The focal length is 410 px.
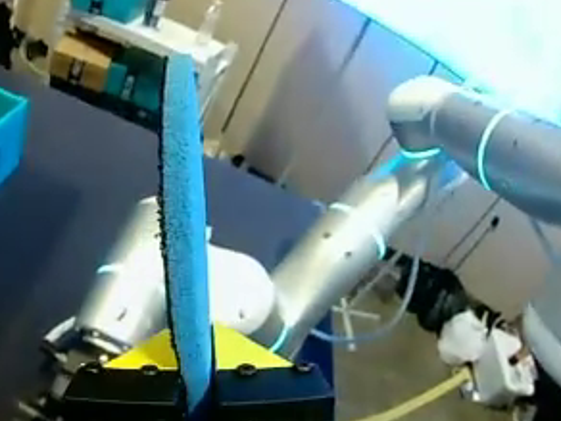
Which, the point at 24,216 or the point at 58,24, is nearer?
the point at 24,216

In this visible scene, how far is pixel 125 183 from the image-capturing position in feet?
2.45

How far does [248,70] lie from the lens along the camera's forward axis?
210.9 centimetres

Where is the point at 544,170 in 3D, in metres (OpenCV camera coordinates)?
(0.258, -0.030, 0.331)

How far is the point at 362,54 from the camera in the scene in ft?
6.37

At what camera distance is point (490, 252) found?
2.32m

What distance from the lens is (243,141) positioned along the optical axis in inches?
91.06

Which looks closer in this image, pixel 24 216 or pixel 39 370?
pixel 39 370

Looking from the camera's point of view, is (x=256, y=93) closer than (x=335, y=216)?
No

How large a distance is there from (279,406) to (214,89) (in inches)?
77.18

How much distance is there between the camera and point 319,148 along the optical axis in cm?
223.1

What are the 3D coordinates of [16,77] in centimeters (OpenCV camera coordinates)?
(-63.8, -32.0, 80.2)

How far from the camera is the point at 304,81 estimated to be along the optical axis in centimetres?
207.7

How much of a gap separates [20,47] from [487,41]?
2642mm

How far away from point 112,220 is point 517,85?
1.38 metres

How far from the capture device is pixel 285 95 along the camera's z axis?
2134mm

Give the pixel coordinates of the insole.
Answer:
[187, 197]

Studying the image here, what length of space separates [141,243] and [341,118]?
1830 mm
